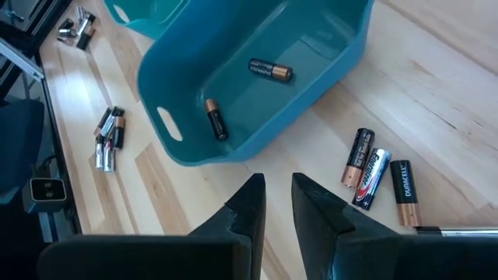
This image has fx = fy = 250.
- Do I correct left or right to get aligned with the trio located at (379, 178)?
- Right.
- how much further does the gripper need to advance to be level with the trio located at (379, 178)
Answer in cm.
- 8.0 cm.
